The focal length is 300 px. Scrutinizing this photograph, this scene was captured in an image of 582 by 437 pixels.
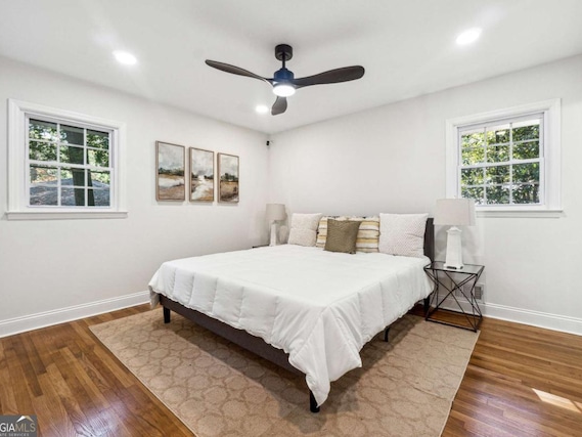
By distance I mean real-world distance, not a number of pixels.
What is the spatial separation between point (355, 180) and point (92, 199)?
10.8ft

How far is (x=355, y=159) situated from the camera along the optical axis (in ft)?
13.8

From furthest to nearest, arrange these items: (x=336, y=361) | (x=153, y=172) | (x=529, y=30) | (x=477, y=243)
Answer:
1. (x=153, y=172)
2. (x=477, y=243)
3. (x=529, y=30)
4. (x=336, y=361)

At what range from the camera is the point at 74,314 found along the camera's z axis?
3.22m

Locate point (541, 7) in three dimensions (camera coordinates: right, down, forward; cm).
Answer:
(181, -152, 210)

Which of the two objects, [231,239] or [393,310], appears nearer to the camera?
[393,310]

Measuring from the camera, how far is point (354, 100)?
3777 mm

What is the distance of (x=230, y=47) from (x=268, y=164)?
283cm

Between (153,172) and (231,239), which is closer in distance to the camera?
(153,172)

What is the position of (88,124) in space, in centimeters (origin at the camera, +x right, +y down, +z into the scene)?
(-224, -104, 336)

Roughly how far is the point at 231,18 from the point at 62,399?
2.86 meters

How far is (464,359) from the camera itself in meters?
2.31

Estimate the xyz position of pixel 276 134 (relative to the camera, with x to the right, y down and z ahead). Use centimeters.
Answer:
(-25, -149, 530)

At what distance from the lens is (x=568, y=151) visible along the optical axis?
2.73 m

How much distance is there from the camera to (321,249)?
12.7 ft

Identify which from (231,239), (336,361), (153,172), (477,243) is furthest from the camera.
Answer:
(231,239)

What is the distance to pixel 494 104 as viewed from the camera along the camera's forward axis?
10.2ft

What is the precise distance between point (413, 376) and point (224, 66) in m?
2.73

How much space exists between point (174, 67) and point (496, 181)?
3.58 m

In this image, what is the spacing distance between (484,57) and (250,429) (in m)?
3.54

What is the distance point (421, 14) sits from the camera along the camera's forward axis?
86.2 inches

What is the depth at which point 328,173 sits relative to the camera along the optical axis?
4537 millimetres

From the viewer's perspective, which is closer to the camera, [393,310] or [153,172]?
[393,310]
